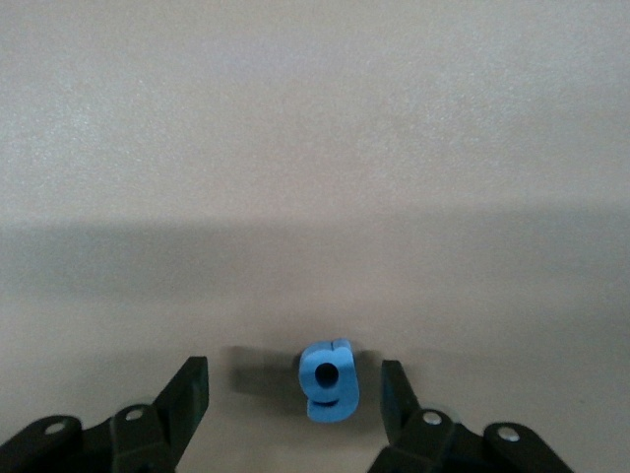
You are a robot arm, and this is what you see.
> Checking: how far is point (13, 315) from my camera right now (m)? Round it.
Roughly 0.16 meters from the viewpoint.
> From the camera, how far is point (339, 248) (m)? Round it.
It's about 0.16 meters away.
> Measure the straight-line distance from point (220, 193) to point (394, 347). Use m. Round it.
It comes to 0.10 meters.
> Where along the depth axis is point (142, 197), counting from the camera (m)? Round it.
The depth is 0.15 meters.
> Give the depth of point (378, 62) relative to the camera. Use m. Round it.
That's 0.15 meters.
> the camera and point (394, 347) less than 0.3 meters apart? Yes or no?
yes
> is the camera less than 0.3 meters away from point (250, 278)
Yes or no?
yes
